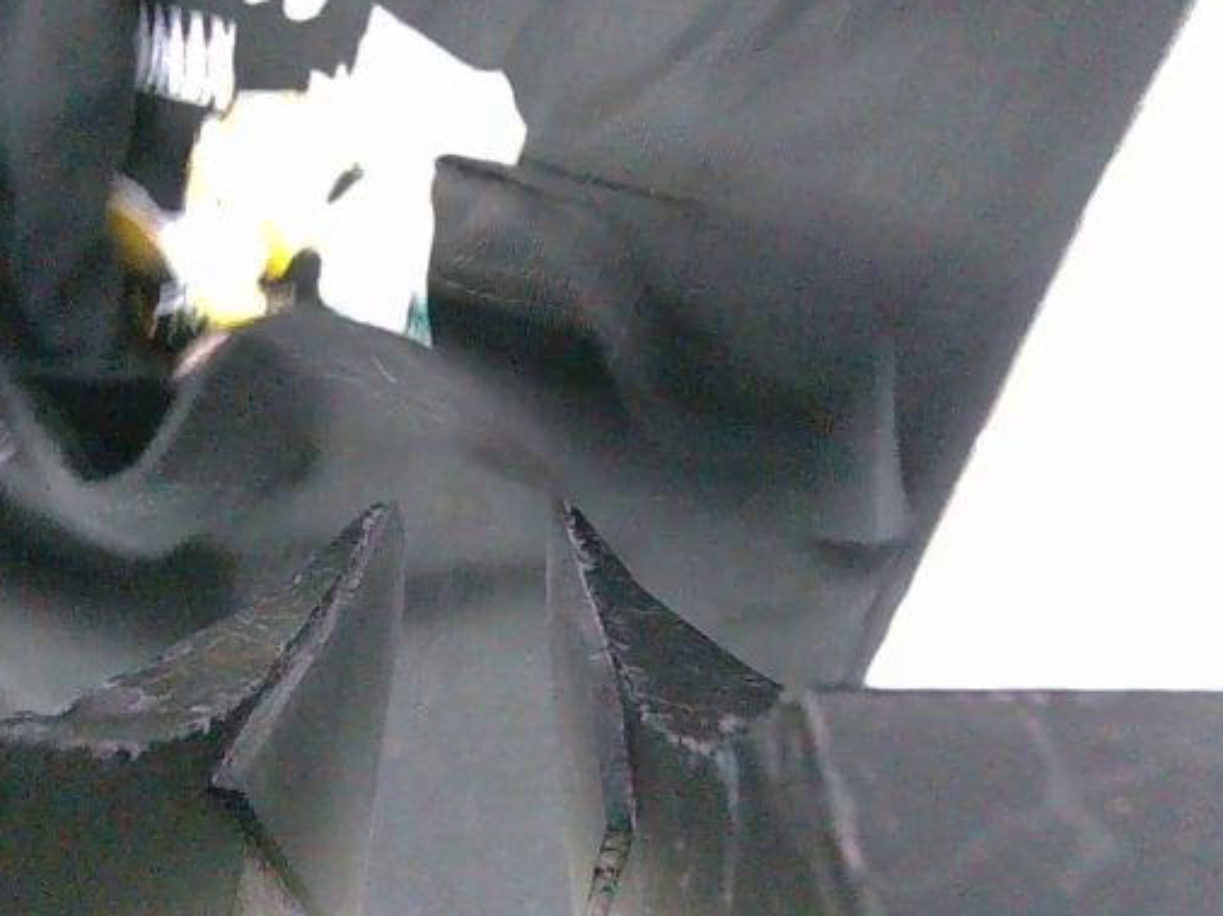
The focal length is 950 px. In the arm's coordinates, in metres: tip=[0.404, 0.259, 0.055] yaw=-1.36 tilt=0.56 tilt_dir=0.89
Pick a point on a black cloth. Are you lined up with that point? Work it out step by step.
Black cloth: at (832, 76)
Where the gripper would land: (537, 444)
Error right in the image ≈ 0.043 m
Error up in the image ≈ 0.067 m
Image right, in the arm's axes = (cos(yaw), sin(yaw)) = (cos(-1.36), sin(-1.36)) = (0.209, -0.978)
Image up, in the arm's axes = (-sin(yaw), cos(yaw)) = (0.978, 0.209)
Move = error right · image right + error up · image up = 0.043 · (0.209, -0.978) + 0.067 · (0.978, 0.209) = (0.075, -0.028) m
New position = tip + move = (0.404, 0.259) + (0.075, -0.028) = (0.479, 0.231) m
Distance to move = √(0.075² + (-0.028)²) = 0.080 m
Lined up (within 0.02 m)? 0.080 ≥ 0.02, so no
